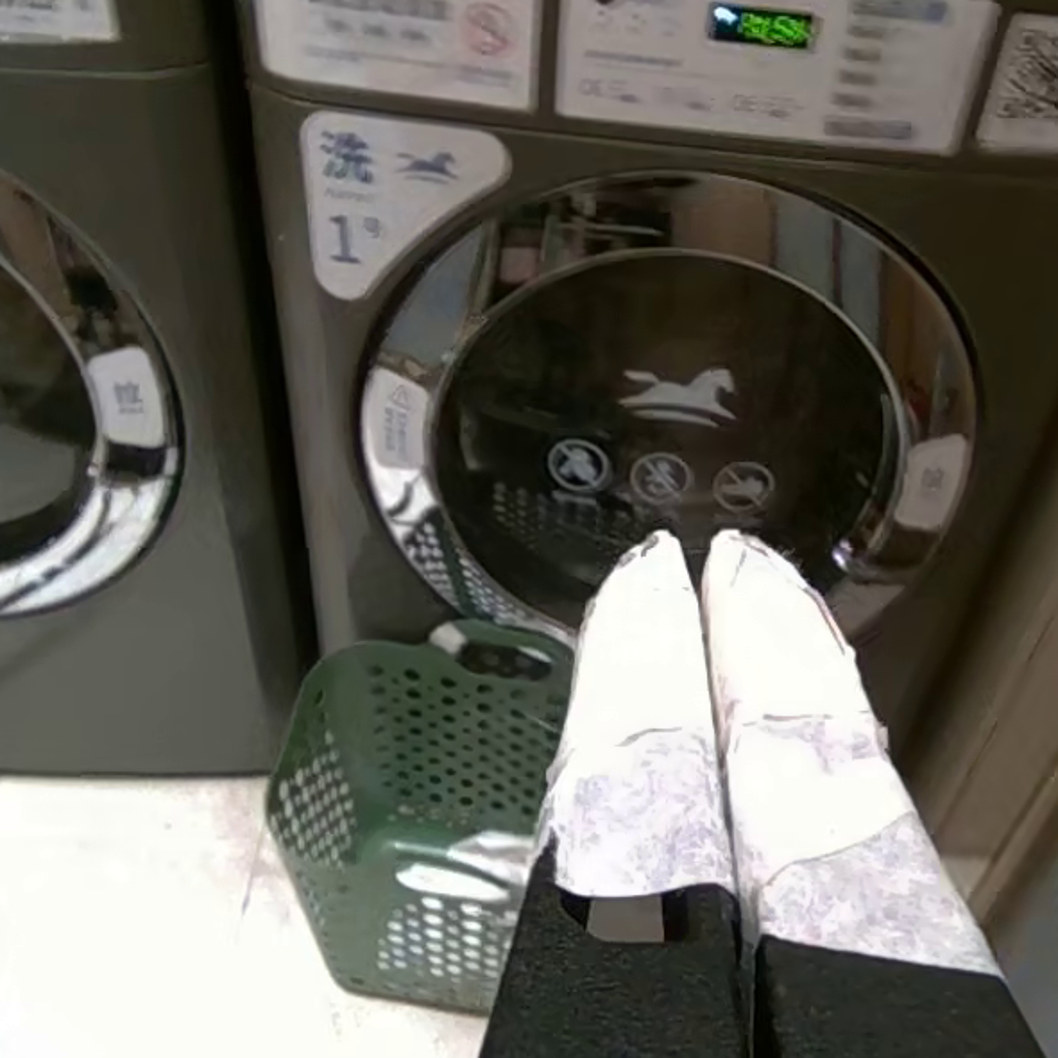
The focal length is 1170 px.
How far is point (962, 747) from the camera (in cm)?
134.0
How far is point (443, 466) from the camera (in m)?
1.033
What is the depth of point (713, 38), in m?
0.759
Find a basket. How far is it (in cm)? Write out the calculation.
Pixel: (409, 783)
Edge pixels: (361, 991), (444, 627)
Span in pixels = sqrt((444 - 361)**2 + (991 - 627)**2) = 373 px
Actual span ~ 40.0 cm
Depth = focal length * actual span / span in pixels = 1170 * 40.0 / 373 = 125.5 cm
